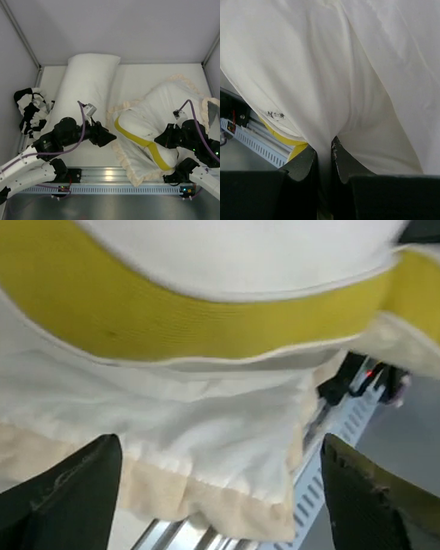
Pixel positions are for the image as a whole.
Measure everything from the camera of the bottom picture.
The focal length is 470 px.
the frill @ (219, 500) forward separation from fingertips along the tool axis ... 3.6 inches.
